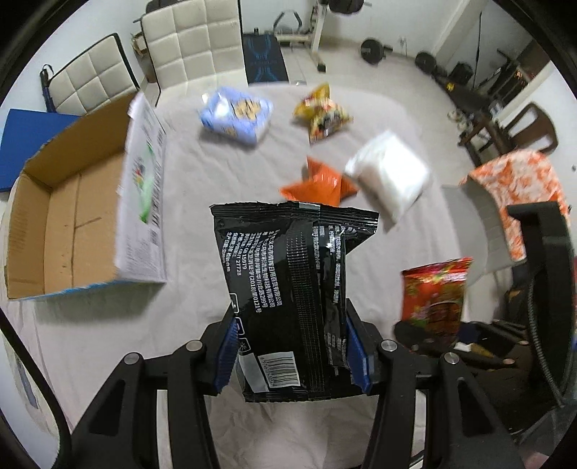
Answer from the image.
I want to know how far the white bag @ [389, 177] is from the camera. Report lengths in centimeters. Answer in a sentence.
The distance from the camera to the white bag @ [389, 177] is 27.3 centimeters.

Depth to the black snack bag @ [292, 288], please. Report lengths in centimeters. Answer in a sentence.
The depth of the black snack bag @ [292, 288] is 9.4 centimeters.

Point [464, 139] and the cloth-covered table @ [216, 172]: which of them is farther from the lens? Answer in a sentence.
Of the pair point [464, 139] and the cloth-covered table @ [216, 172], the one farther out is point [464, 139].

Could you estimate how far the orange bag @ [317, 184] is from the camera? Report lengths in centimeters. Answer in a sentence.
The camera is separated from the orange bag @ [317, 184] by 24.5 centimeters.

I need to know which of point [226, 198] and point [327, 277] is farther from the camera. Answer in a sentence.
As for point [226, 198] and point [327, 277], the farther away is point [226, 198].

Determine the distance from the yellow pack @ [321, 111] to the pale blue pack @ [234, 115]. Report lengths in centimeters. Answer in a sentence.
The pale blue pack @ [234, 115] lies at a distance from the yellow pack @ [321, 111] of about 12.0 centimeters.

